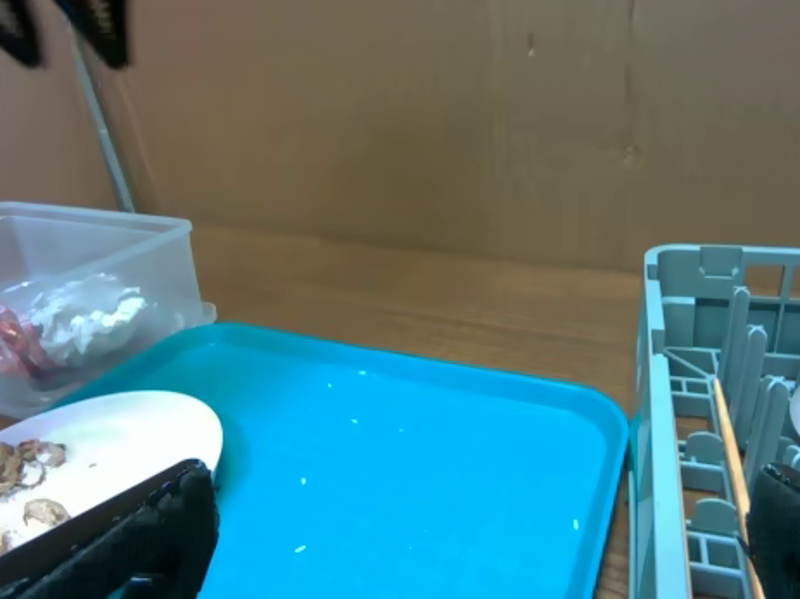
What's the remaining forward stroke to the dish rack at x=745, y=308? 277 millimeters ahead.
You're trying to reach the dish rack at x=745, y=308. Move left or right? Easy: right.
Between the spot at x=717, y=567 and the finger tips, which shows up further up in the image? The finger tips are further up in the image.
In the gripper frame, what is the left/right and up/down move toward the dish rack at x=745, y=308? It's 182 millimeters right and 104 millimeters down in the gripper's frame.
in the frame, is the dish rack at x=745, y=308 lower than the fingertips No.
